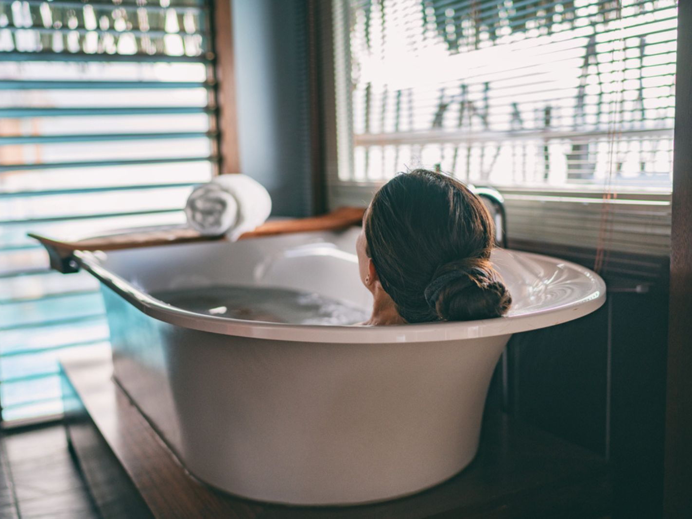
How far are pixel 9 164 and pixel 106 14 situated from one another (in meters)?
0.73

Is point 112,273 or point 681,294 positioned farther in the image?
point 112,273

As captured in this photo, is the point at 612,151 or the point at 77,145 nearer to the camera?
the point at 612,151

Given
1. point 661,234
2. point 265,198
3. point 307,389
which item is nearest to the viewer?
point 307,389

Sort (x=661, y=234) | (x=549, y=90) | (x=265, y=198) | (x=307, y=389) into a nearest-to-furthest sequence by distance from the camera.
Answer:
(x=307, y=389) → (x=661, y=234) → (x=549, y=90) → (x=265, y=198)

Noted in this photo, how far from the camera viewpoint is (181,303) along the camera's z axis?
2649 mm

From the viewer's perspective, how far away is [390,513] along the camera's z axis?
1.40 meters

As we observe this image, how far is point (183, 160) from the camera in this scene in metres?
3.11

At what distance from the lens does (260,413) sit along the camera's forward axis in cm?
144

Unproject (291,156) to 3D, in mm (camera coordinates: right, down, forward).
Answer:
(-258, -492, 3365)

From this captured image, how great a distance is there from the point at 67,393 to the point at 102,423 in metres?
0.53

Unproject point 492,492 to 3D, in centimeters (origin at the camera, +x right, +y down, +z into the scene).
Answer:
(30, 48, 146)

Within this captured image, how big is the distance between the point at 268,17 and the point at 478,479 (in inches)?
95.1

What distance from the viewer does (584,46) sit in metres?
1.83

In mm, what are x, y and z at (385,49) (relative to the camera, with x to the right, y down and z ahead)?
(151, -812, 2741)

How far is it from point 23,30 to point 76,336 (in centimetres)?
125

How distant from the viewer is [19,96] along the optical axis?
2788 mm

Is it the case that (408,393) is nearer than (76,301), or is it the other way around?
(408,393)

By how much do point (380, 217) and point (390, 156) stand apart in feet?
4.97

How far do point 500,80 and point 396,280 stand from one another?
1.03m

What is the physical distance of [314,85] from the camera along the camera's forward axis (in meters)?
3.22

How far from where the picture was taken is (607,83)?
178cm

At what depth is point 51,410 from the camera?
9.66 ft
